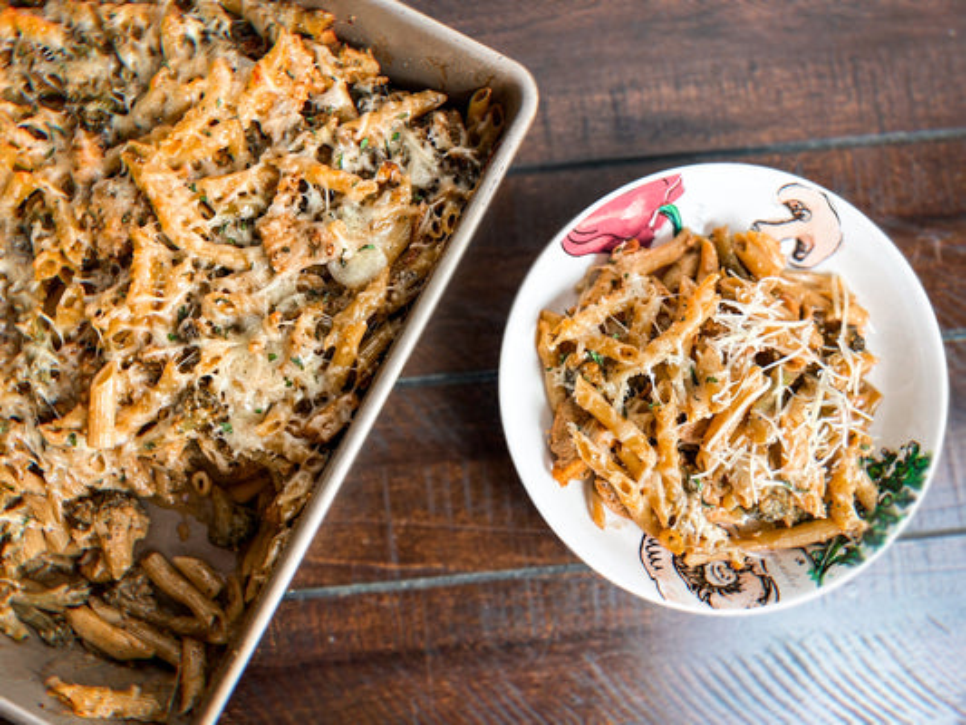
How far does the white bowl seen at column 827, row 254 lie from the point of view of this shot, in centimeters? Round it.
52 cm.

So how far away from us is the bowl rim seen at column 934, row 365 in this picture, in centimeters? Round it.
51 cm.

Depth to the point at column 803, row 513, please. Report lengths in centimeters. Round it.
51 cm.

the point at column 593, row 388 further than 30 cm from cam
Yes.

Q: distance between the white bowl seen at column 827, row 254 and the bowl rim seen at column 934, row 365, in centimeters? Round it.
7 cm.

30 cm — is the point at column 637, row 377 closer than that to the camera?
No.

